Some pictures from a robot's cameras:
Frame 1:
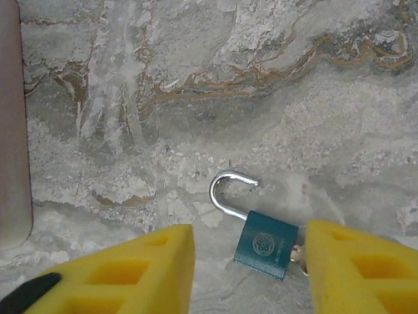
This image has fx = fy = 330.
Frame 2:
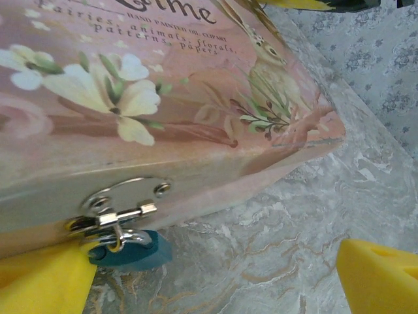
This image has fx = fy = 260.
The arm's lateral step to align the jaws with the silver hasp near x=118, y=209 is 1.1 inches to the left.
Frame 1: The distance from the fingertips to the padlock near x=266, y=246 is 2.4 inches.
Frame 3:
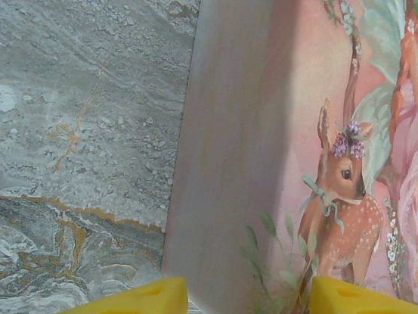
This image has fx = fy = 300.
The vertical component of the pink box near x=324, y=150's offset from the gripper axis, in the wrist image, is 1.6 inches up.
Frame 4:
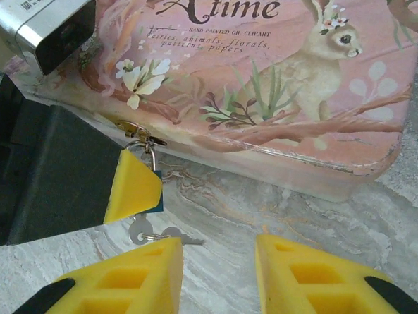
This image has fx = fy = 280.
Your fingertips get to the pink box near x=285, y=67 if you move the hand 1.2 inches to the right, 2.0 inches up and 2.3 inches forward.
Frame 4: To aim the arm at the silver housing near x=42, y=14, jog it 3.1 inches to the left and 2.9 inches up.
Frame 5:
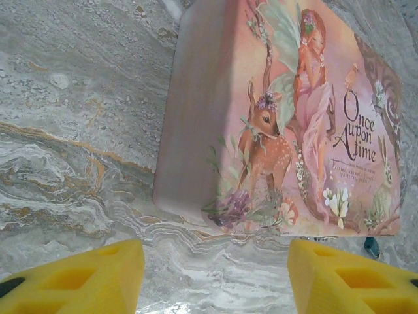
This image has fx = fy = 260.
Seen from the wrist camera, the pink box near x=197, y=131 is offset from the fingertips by 0.5 inches to the left.
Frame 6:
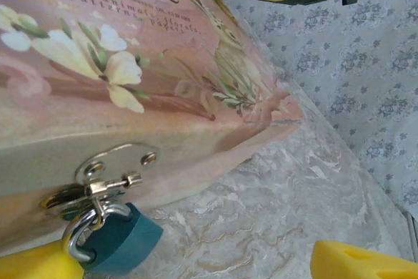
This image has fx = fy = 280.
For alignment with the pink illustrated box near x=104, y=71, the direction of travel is left.
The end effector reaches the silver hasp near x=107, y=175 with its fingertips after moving 0.9 inches to the left, 1.3 inches up and 0.2 inches back.
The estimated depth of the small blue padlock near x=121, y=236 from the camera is 3.5 inches.
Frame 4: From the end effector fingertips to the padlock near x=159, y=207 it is 3.0 inches.
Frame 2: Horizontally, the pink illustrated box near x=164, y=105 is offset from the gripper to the left.
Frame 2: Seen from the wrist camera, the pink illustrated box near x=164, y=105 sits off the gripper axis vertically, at 2.1 inches up.
